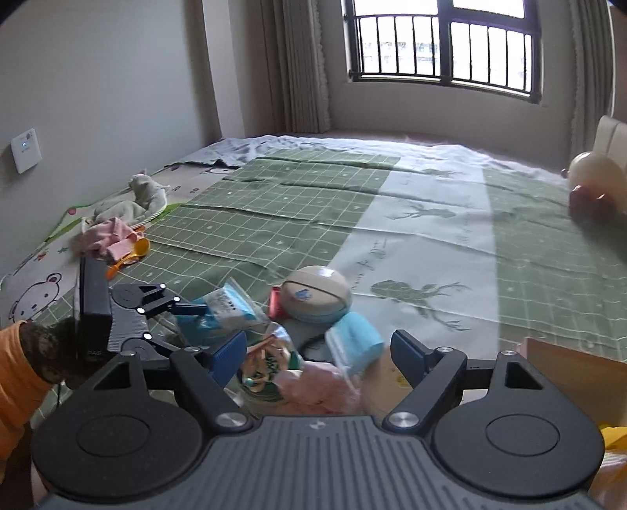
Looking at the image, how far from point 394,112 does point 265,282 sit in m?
1.86

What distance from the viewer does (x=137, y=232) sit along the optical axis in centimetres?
66.7

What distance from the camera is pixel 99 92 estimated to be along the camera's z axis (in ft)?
3.04

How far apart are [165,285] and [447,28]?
2175 mm

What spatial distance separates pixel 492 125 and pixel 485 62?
1.514 ft

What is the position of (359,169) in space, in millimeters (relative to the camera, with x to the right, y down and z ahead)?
(133, -303, 887)

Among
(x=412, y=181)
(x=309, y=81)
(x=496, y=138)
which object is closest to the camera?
(x=412, y=181)

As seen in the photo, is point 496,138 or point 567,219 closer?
point 567,219

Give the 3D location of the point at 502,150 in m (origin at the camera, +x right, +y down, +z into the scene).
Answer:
(1.259, -0.780, 1.590)

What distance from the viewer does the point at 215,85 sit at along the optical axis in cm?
145.6

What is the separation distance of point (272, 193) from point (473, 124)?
162.2 cm

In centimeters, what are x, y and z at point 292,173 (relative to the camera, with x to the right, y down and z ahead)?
(-8.0, -29.4, 89.8)

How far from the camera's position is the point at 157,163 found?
4.523 feet

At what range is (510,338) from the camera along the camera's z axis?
33.5 centimetres

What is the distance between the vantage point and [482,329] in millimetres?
356

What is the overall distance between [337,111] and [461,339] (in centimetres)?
208.5

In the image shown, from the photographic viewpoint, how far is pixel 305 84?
1865 mm

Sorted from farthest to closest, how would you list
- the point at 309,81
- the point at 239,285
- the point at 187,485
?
1. the point at 309,81
2. the point at 239,285
3. the point at 187,485

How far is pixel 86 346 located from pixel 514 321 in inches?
20.87

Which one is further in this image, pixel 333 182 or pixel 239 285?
pixel 333 182

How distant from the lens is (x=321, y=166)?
0.93 metres

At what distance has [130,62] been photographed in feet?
3.27
